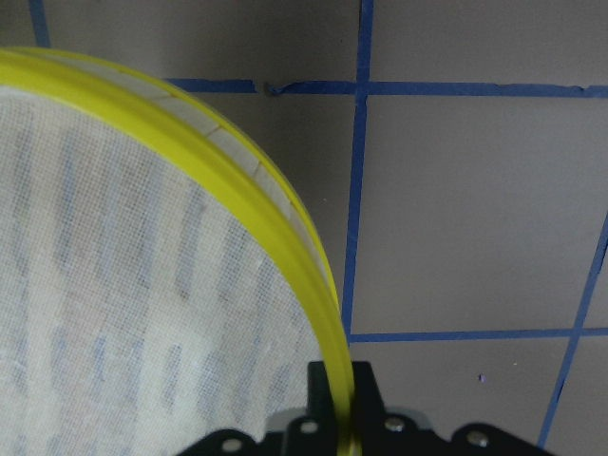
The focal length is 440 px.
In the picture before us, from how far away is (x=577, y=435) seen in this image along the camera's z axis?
1.682ft

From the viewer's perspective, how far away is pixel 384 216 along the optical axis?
1.283ft

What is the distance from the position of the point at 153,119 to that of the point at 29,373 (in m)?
0.13

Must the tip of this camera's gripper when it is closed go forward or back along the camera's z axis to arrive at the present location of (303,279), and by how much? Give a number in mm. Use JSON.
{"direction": "back", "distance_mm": 39}

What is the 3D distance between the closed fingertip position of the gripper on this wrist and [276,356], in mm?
29

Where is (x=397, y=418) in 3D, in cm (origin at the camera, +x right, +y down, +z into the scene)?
(2.3, 5.1, 11.5)

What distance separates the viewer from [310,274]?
0.12 m

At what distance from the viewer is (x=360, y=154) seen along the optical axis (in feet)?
1.21

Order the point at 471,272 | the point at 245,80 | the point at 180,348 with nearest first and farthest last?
the point at 180,348
the point at 245,80
the point at 471,272

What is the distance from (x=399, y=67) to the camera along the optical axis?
345mm

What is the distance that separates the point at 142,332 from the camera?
6.98 inches

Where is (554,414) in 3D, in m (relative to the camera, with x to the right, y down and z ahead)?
(0.278, 0.216, 0.497)

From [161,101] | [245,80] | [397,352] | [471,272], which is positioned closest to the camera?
[161,101]

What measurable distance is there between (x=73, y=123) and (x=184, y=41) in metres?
0.20

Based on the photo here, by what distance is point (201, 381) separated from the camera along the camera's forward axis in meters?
0.19

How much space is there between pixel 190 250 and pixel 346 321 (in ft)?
0.94

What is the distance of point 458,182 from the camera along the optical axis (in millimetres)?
384

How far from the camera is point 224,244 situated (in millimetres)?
162

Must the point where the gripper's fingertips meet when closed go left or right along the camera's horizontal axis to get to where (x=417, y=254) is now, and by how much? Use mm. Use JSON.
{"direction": "right", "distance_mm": 89}

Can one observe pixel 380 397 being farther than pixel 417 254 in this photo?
No

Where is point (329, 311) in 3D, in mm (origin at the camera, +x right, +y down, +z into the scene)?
(6, 25, 126)

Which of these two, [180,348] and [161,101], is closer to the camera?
[161,101]

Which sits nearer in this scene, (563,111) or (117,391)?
(117,391)

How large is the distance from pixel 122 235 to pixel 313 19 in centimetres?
23.9

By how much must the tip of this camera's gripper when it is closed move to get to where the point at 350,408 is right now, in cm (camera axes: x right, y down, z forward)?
(0.1, -0.5, -2.7)

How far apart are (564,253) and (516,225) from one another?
61 mm

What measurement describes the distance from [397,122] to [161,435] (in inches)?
11.07
